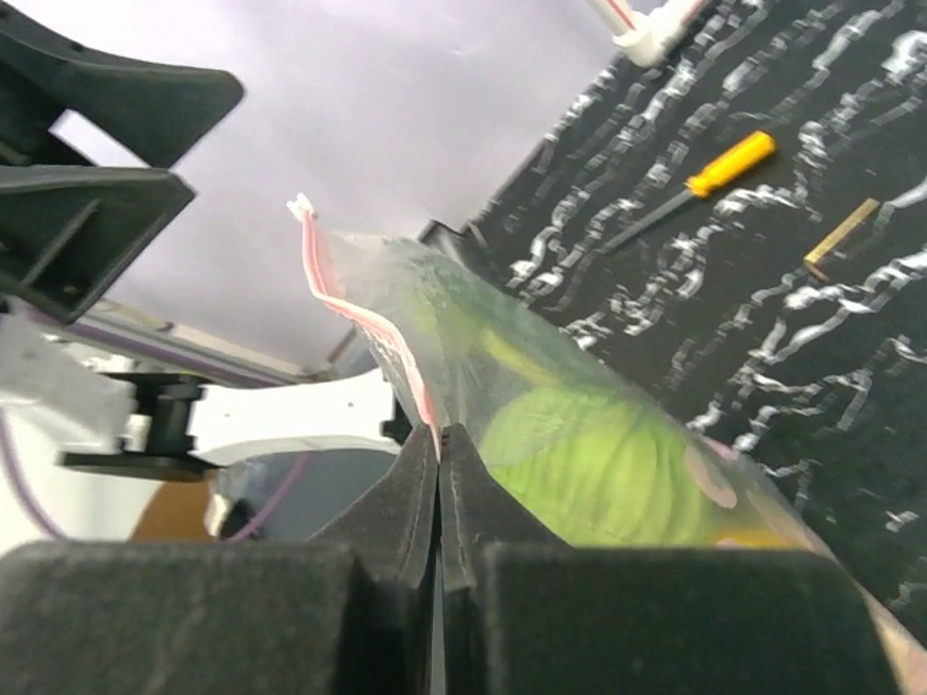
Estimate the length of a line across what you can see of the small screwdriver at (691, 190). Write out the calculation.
Physical size ≈ 16.7 cm
Edges: (600, 252), (771, 137)
Apparent size = √((771 - 600)² + (252 - 137)²) = 206 px
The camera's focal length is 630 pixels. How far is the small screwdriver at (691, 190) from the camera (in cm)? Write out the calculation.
Distance = focal length × physical size / apparent size = 630 × 16.7 / 206 = 51.1 cm
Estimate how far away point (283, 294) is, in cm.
79.7
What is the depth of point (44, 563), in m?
0.034
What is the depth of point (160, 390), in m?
0.550
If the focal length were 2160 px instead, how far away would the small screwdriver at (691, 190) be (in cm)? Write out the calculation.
Distance = focal length × physical size / apparent size = 2160 × 16.7 / 206 = 175.1 cm
